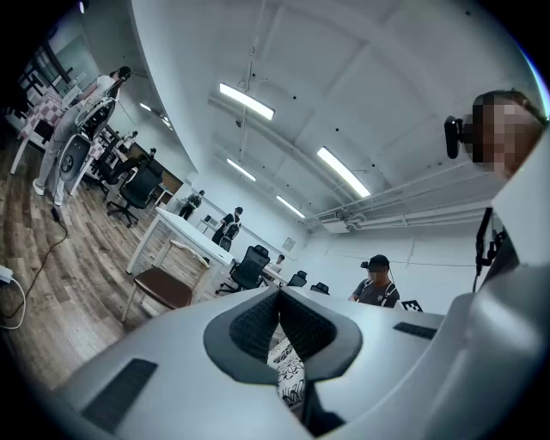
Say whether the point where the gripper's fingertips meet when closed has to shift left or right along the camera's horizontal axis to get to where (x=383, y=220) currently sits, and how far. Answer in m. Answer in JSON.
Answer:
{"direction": "right", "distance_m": 2.153}

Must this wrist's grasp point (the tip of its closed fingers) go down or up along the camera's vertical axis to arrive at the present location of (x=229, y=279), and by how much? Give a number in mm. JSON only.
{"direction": "down", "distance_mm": 1304}

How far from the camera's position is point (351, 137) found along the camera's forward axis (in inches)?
83.97

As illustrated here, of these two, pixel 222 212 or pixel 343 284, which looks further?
pixel 222 212

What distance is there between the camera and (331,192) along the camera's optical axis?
338.7 cm

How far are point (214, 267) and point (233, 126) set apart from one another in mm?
4197

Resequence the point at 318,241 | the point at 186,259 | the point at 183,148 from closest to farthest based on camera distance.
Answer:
the point at 186,259 → the point at 183,148 → the point at 318,241

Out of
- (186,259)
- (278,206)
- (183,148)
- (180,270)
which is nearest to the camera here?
(180,270)

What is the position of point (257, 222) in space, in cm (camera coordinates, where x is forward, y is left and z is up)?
(551.4, 87.9, -0.9)

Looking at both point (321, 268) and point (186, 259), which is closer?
point (186, 259)

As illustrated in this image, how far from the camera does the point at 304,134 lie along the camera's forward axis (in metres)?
2.661

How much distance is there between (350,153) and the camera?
2426 millimetres

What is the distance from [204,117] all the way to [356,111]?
4.118 m

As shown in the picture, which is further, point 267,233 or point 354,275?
point 267,233

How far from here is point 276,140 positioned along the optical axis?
3048 millimetres

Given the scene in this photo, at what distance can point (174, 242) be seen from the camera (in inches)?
34.66

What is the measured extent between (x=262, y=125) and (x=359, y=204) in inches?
128.52

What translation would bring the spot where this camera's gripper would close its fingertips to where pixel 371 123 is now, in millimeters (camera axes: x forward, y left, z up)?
(1570, -1654, 1808)

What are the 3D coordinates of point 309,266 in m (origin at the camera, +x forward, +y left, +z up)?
(4.464, -1.140, -1.612)

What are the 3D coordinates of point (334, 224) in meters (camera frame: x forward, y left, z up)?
(3.781, -1.727, -0.084)

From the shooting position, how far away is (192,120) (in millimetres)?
2844

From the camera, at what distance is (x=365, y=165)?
2.408 metres

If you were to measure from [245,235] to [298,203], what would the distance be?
2570 mm

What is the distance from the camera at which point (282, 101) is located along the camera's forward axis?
2.220 m

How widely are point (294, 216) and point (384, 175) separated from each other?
387.4cm

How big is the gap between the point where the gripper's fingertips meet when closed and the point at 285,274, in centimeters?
577.7

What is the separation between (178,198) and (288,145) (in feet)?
15.209
